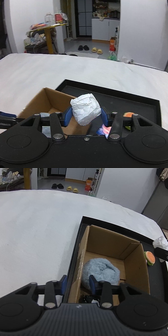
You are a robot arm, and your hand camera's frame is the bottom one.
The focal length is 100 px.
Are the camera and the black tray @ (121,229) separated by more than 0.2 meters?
yes
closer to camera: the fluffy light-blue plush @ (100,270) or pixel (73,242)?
Of pixel (73,242) and the fluffy light-blue plush @ (100,270), the one nearer the lens is the fluffy light-blue plush @ (100,270).
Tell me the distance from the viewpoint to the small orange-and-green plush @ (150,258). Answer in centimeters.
The depth of the small orange-and-green plush @ (150,258) is 31.8 centimeters.
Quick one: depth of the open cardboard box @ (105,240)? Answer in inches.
The distance between the lens and the open cardboard box @ (105,240) is 9.8 inches.
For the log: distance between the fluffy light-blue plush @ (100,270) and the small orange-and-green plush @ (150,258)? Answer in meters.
The actual distance between the fluffy light-blue plush @ (100,270) and the small orange-and-green plush @ (150,258) is close to 0.259 meters.
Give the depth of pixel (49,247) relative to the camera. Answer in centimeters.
Seen from the camera, pixel (49,247) lies at a depth of 28.9 centimeters.
